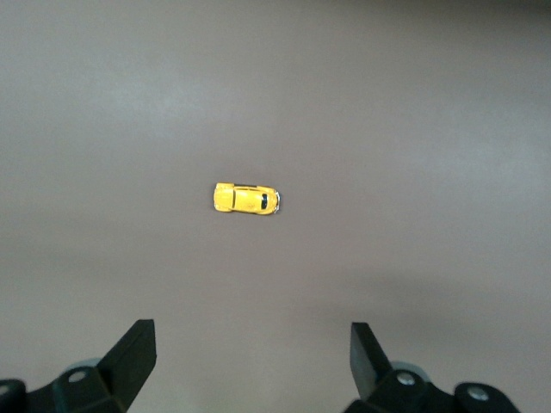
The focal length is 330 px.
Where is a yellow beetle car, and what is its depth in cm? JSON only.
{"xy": [232, 197], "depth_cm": 53.7}
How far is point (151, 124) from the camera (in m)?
0.563
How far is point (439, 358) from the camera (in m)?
0.597
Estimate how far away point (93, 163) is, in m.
0.574
